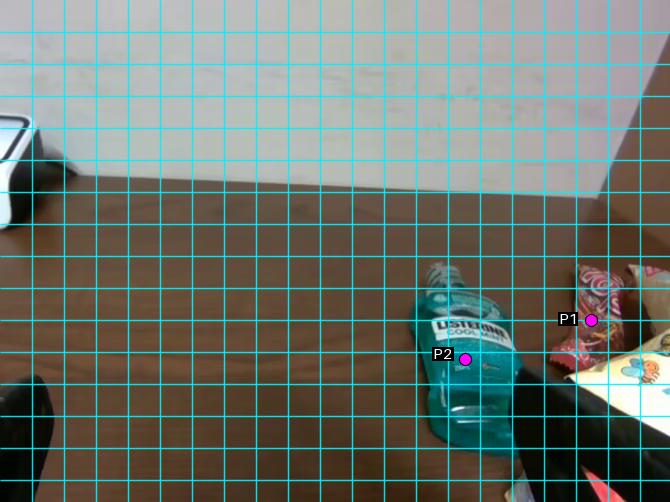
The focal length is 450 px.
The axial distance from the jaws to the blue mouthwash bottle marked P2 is 17.6 centimeters.
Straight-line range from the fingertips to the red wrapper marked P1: 40.0 centimeters.
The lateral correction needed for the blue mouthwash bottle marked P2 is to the right.
